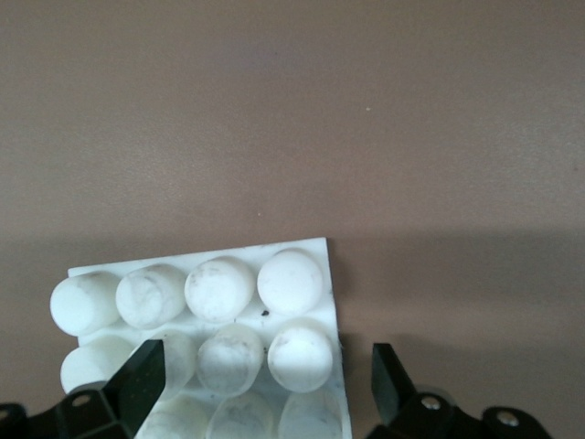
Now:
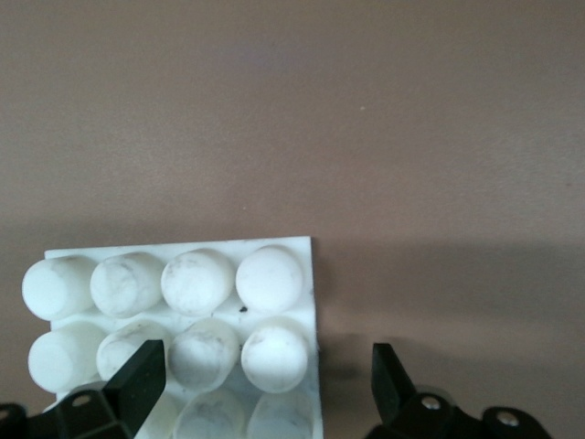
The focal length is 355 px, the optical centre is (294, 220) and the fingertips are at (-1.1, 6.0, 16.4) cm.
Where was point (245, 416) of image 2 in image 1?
[275, 417]
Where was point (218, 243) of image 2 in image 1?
[237, 250]
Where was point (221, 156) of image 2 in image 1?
[233, 165]
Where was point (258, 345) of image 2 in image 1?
[284, 347]
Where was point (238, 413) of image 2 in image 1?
[267, 414]
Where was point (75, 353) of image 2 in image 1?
[105, 366]
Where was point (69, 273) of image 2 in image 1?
[94, 288]
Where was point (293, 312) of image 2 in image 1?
[315, 312]
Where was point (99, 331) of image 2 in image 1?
[126, 344]
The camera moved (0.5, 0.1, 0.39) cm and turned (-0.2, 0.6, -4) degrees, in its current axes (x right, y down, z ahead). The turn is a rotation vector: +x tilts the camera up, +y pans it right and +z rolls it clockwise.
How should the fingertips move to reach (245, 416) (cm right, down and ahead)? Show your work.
Same point in image 1: (275, 417)
Lens distortion: small
Without the rotation = (275, 417) rotated by (0.2, -0.6, 4) degrees = (258, 414)
Disparity in x = 258 − 245 = 13 px
Pixels from centre = 258 − 294 = -36 px
Depth = (focal length × move right − pixels from centre × move ahead) / disparity = (355 × 0.5 − (-36) × 0.39) / 13 = (177.5 − (-14.04)) / 13 = 191.54 / 13 = 14.7 cm
Right of the camera = (x − centre x) × depth / focal length = (245 − 294) × 14.7 / 355 = -2.0 cm
Down from the camera = (y − centre y) × depth / focal length = (416 − 220) × 14.7 / 355 = 8.1 cm
Offset = (right, down, depth) − fingertips = (-2.0, 8.1, 14.7) − (-1.1, 6.0, 16.4) = (-0.9, 2.1, -1.7) cm
If I closed now, would that point be between the fingertips? no
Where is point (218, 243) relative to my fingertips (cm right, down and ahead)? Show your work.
Same point in image 1: (237, 250)
Lens distortion: small
Without the rotation = (237, 250) rotated by (0.2, -0.6, 4) degrees = (231, 245)
Disparity in x = 231 − 218 = 13 px
Pixels from centre = 231 − 294 = -63 px
Depth = (focal length × move right − pixels from centre × move ahead) / disparity = (355 × 0.5 − (-63) × 0.39) / 13 = (177.5 − (-24.57)) / 13 = 202.07 / 13 = 15.5 cm
Right of the camera = (x − centre x) × depth / focal length = (218 − 294) × 15.5 / 355 = -3.3 cm
Down from the camera = (y − centre y) × depth / focal length = (243 − 220) × 15.5 / 355 = 1.0 cm
Offset = (right, down, depth) − fingertips = (-3.3, 1.0, 15.5) − (-1.1, 6.0, 16.4) = (-2.2, -5.0, -0.9) cm
If I closed now, would that point be between the fingertips? no
